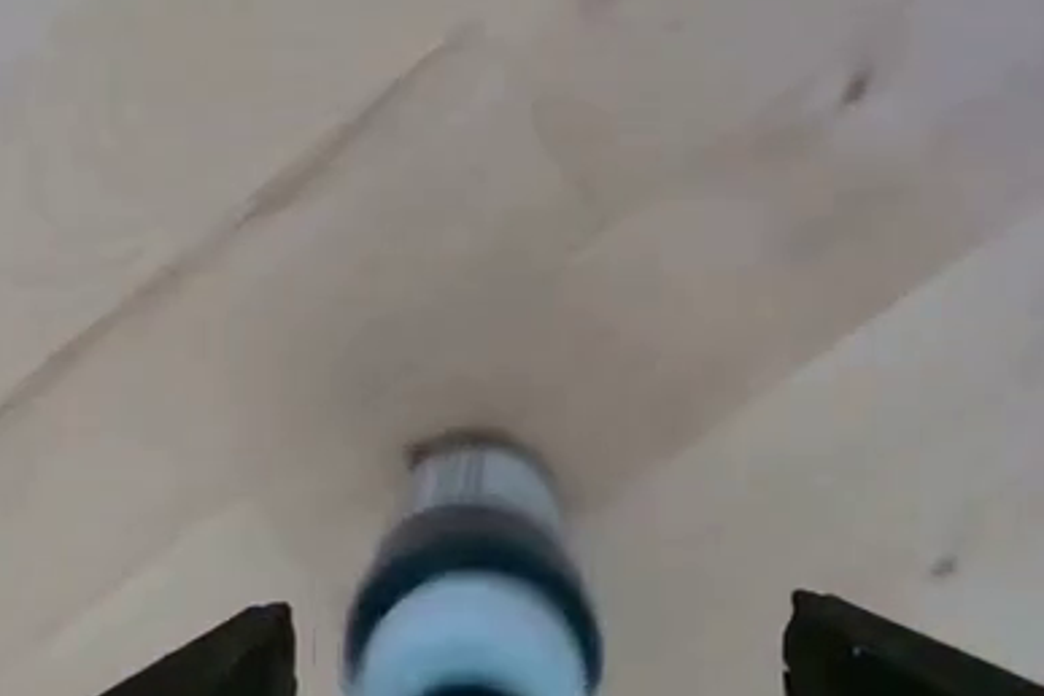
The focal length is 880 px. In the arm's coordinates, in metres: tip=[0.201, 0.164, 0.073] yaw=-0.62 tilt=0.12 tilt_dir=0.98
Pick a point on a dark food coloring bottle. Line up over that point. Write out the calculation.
Dark food coloring bottle: pixel (473, 646)
Spot straight below the gripper: (527, 588)
Error right in the picture ≈ -0.007 m
Error up in the picture ≈ -0.005 m
Picture right, in the arm's axes = (cos(yaw), sin(yaw)) = (cos(-0.62), sin(-0.62)) = (0.814, -0.581)
Picture up, in the arm's axes = (-sin(yaw), cos(yaw)) = (0.581, 0.814)
Move = error right * picture right + error up * picture up = -0.007 * (0.814, -0.581) + (-0.005) * (0.581, 0.814) = (-0.009, 0.000) m
Goal = tip + move = (0.201, 0.164) + (-0.009, 0.000) = (0.192, 0.164) m
Distance to move = sqrt((-0.009)^2 + 0.000^2) = 0.009 m
Lined up to begin with (within 0.02 m)? 0.009 < 0.02, so yes
